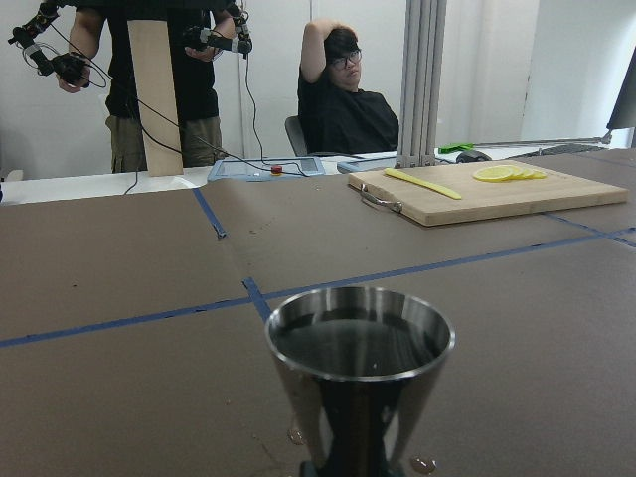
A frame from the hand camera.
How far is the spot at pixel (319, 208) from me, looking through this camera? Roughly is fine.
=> 634 millimeters
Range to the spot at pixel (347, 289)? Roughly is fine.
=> 193 millimeters
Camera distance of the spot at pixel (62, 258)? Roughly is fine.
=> 470 millimeters
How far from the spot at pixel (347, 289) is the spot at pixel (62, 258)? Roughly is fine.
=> 388 millimeters
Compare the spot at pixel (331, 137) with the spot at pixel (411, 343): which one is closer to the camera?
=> the spot at pixel (411, 343)
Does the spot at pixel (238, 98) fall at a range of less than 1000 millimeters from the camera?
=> no
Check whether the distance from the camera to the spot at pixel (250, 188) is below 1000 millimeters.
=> yes
